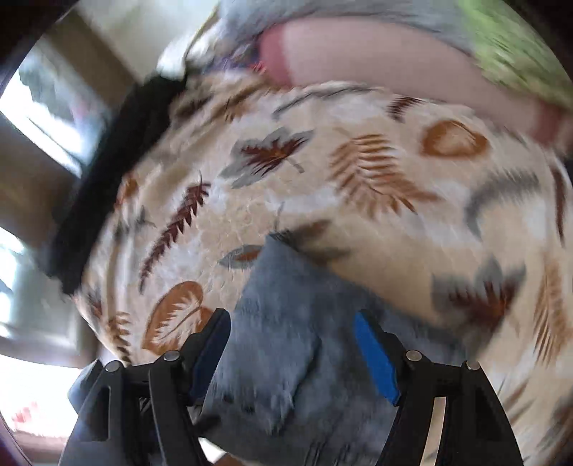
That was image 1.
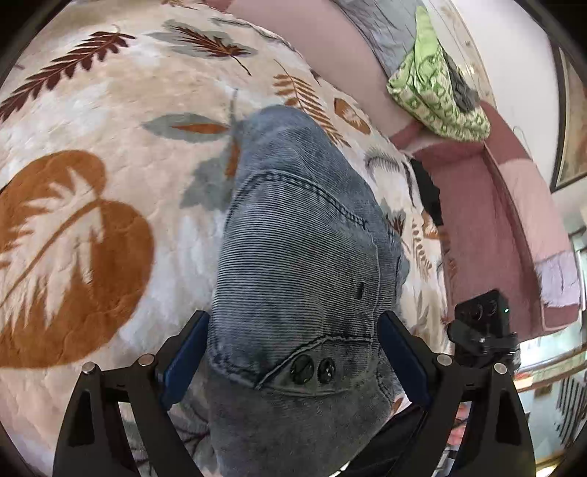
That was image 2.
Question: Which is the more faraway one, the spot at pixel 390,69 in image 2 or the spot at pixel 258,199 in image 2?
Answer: the spot at pixel 390,69 in image 2

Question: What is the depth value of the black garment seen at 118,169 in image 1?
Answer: 427 millimeters

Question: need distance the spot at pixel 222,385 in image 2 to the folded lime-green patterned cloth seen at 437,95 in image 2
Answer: 672 millimeters

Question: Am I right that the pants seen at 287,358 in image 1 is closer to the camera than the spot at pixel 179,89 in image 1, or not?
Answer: yes

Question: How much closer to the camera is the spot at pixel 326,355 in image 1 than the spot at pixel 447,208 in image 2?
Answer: 522 millimeters

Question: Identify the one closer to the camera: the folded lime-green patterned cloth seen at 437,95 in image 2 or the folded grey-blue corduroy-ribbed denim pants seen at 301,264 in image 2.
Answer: the folded grey-blue corduroy-ribbed denim pants

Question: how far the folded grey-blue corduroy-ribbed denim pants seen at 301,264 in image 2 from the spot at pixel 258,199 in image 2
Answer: 39 millimeters

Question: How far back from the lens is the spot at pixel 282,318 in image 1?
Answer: 181 millimeters

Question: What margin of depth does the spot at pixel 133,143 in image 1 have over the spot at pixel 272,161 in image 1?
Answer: 107 millimeters

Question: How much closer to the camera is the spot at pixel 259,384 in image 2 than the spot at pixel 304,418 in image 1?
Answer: 79 millimeters

